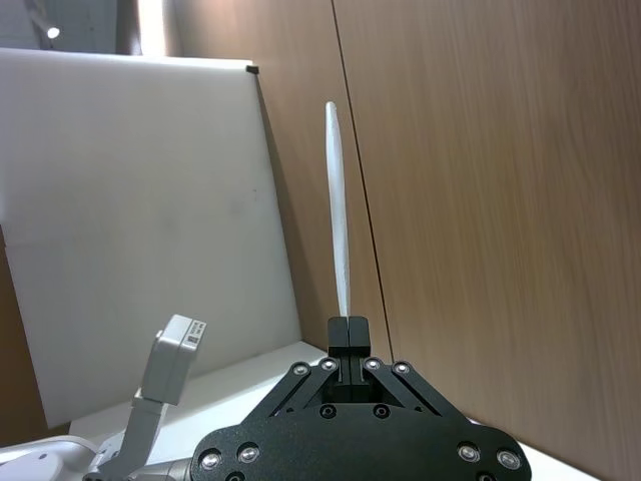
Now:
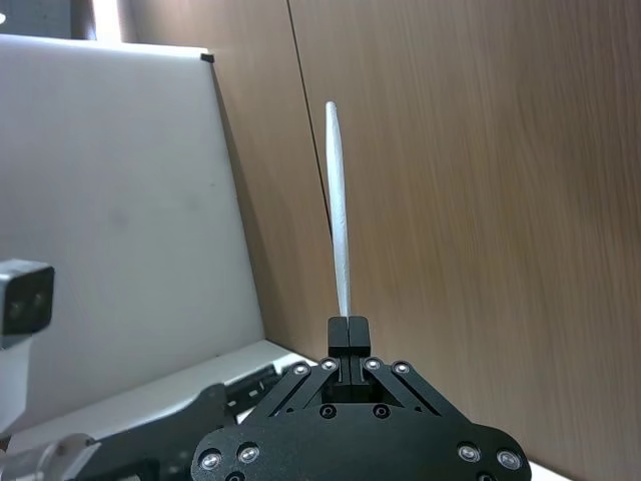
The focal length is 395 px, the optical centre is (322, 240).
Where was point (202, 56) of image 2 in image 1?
[247, 68]
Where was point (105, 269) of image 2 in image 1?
[155, 269]
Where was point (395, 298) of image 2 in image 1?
[436, 303]
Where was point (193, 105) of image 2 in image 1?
[238, 115]
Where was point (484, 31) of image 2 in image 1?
[533, 49]
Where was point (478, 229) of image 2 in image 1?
[523, 239]
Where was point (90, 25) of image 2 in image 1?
[135, 37]
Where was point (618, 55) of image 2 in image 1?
out of view
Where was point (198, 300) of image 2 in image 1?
[239, 301]
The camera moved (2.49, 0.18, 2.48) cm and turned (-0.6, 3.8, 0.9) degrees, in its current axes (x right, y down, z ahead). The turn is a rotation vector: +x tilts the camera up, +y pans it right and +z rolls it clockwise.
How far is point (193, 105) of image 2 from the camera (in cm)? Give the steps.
Match in image 1: (238, 115)
Lens distortion: small
With the camera's turn undone = (238, 115) rotated by (0.6, -3.8, -0.9) degrees = (208, 110)
Shift in x = 208 − 193 = 15 px
Pixels from centre = 208 − 322 = -114 px
Depth = (focal length × move right − pixels from centre × move ahead) ÷ shift = (395 × 2.49 − (-114) × 2.48) ÷ 15 = (983.55 − (-282.72)) ÷ 15 = 1266.27 ÷ 15 = 84.4 cm
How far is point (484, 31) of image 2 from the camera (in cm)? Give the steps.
Match in image 1: (533, 49)
Lens distortion: small
With the camera's turn undone = (533, 49) rotated by (0.6, -3.8, -0.9) degrees = (498, 47)
Shift in y = 47 − 31 = 16 px
Pixels from centre = 47 − 240 = -193 px
Depth = (focal length × move down − pixels from centre × move ahead) ÷ shift = (395 × 0.18 − (-193) × 2.48) ÷ 16 = (71.1 − (-478.64)) ÷ 16 = 549.74 ÷ 16 = 34.4 cm
